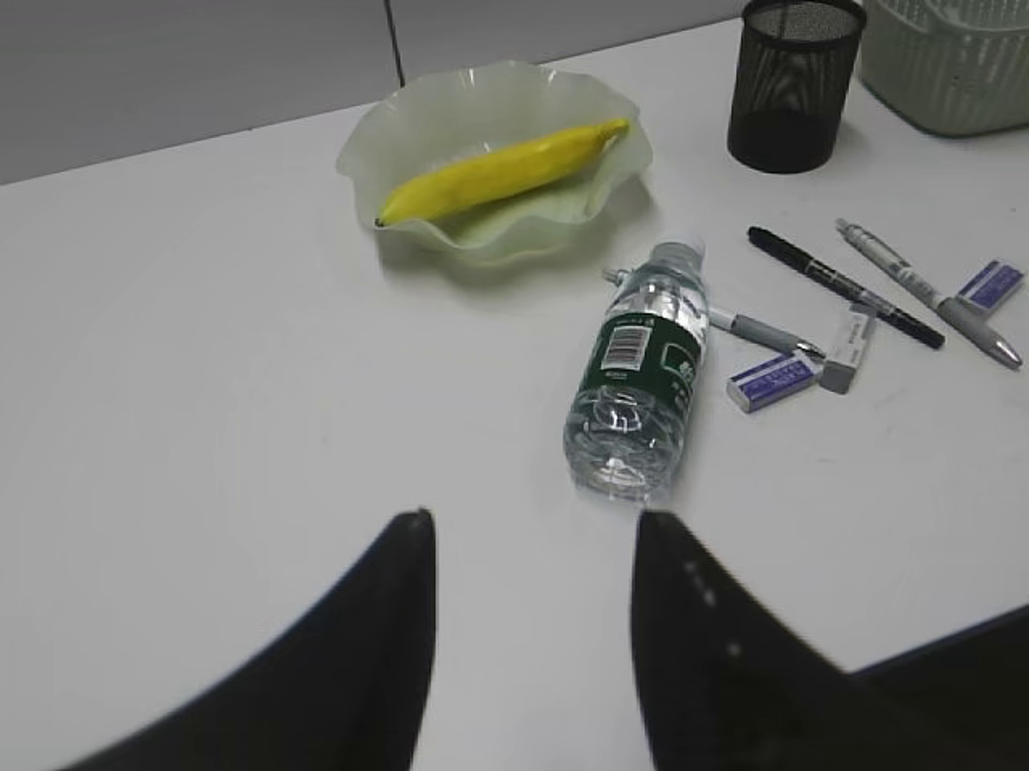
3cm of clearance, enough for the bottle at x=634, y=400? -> no
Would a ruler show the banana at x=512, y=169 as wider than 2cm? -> yes
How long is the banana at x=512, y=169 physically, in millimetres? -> Around 175mm long.
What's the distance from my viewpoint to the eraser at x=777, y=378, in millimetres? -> The eraser at x=777, y=378 sits about 442mm away.
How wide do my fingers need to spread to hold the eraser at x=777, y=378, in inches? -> About 0.9in, judging by the image.
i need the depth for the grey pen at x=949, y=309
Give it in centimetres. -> It's roughly 47.2cm from the lens.
